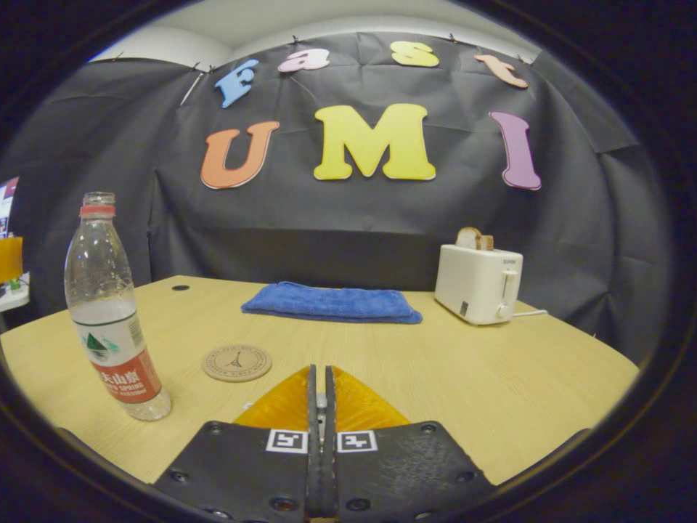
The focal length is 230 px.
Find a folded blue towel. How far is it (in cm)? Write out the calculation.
Location: (331, 303)
Edge pixels: (253, 297), (415, 309)
Size in the image = sqrt((415 - 253)**2 + (309 - 297)**2) = 162 px
True size ~ 35.6 cm
Depth = focal length * true size / size in the image = 230 * 35.6 / 162 = 50.5 cm
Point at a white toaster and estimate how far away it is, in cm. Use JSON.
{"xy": [480, 284], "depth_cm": 38.1}
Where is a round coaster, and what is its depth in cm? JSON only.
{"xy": [237, 362], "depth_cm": 27.0}
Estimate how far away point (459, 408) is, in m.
0.174
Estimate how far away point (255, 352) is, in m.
0.305
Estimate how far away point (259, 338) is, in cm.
35.9
